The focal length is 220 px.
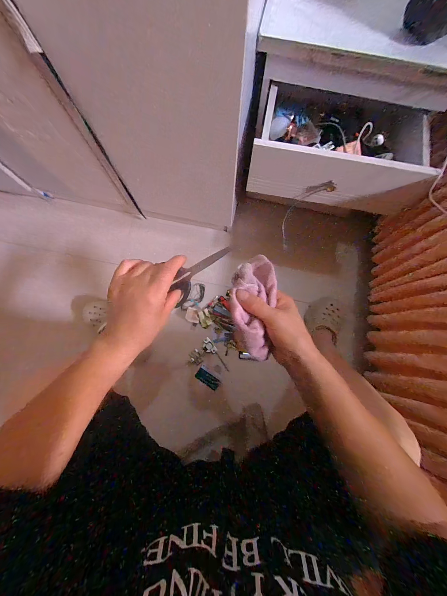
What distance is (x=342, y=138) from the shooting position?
57.0cm

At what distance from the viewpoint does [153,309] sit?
0.258 metres

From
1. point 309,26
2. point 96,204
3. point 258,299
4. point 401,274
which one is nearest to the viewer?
point 258,299

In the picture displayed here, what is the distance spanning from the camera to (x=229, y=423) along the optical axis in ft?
2.286

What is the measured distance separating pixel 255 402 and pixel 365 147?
2.595 ft

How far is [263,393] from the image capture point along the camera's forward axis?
681mm

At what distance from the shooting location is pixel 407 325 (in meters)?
0.574

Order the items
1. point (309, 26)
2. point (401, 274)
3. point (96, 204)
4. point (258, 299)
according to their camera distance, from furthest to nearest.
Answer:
point (96, 204) → point (401, 274) → point (309, 26) → point (258, 299)

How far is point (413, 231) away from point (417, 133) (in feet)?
0.742

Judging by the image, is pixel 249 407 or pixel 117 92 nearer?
pixel 249 407

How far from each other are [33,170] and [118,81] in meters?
0.451

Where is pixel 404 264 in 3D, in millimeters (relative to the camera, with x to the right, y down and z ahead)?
(517, -95, 627)

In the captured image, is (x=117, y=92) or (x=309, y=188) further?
(x=117, y=92)

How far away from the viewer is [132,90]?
0.820 metres

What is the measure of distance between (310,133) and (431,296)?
52.3 cm

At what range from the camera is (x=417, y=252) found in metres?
0.590

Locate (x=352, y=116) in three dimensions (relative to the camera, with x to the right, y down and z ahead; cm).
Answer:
(34.0, -48.0, 57.9)

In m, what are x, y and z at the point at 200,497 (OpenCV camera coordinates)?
(-0.051, 0.443, 0.487)

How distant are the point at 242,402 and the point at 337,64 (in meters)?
0.931

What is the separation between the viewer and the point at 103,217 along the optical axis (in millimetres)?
1013

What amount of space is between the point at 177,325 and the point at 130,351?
52.6 centimetres

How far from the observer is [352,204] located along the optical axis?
1.972ft

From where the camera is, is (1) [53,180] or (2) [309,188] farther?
(1) [53,180]
